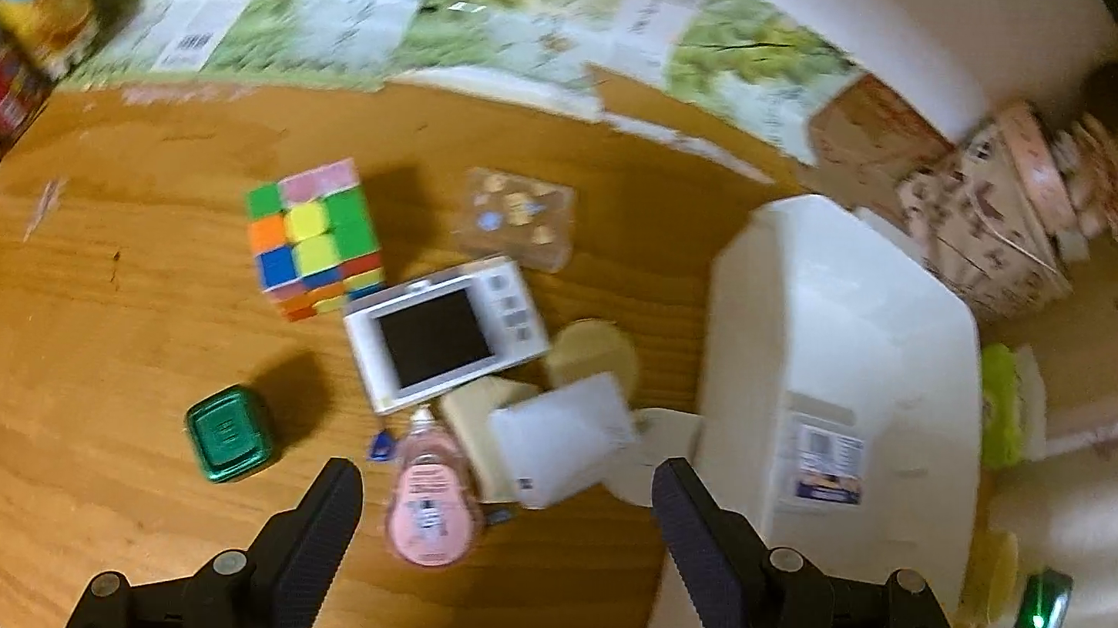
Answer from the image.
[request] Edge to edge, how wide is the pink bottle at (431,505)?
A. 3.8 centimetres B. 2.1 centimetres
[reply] A. 3.8 centimetres
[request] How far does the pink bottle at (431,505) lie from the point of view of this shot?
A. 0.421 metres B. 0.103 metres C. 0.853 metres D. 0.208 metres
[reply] D. 0.208 metres
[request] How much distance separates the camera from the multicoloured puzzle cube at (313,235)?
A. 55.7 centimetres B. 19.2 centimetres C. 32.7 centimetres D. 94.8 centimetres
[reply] B. 19.2 centimetres
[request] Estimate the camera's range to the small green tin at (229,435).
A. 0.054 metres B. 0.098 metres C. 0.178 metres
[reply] C. 0.178 metres
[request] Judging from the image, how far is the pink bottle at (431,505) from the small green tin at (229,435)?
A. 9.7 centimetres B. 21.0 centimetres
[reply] A. 9.7 centimetres
